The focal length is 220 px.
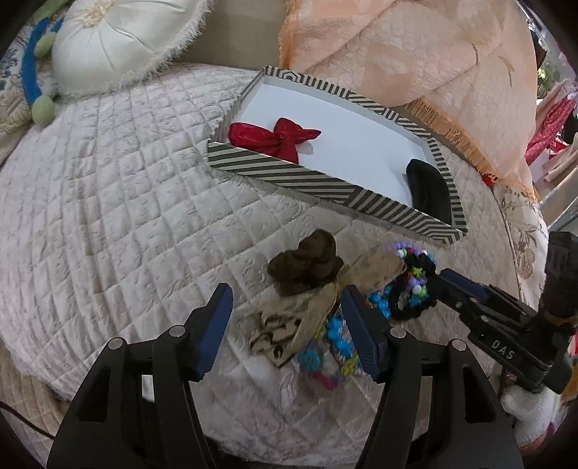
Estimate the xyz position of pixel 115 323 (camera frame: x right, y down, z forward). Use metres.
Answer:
(-0.133, 0.068, 0.127)

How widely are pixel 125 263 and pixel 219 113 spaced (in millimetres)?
225

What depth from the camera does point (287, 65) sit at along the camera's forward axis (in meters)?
0.355

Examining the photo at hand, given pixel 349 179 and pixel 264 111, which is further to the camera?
pixel 264 111

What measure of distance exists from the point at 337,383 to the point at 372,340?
0.093 metres

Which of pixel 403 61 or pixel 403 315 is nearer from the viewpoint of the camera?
pixel 403 315

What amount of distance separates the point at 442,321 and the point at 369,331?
0.646 ft

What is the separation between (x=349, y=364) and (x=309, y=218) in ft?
0.447

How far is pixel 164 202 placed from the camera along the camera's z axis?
0.184 metres

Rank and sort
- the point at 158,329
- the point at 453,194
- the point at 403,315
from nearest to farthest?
1. the point at 158,329
2. the point at 403,315
3. the point at 453,194

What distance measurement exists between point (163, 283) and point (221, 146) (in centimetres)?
12.8

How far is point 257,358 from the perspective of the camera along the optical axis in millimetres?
145

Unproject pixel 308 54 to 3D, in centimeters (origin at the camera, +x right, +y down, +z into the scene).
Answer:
(4.2, -34.7, 31.8)

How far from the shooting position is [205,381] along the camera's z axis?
0.129 meters

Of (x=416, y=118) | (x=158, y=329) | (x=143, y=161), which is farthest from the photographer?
(x=416, y=118)

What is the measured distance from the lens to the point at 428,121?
0.370 meters

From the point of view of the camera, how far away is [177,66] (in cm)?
32.0

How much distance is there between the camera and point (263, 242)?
190 mm

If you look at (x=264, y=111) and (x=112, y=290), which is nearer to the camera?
(x=112, y=290)

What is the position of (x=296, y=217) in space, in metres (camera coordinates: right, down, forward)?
(0.009, -0.018, 0.211)

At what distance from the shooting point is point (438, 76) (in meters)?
0.274

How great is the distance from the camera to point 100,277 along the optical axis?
137mm

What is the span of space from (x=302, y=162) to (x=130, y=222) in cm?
19.2
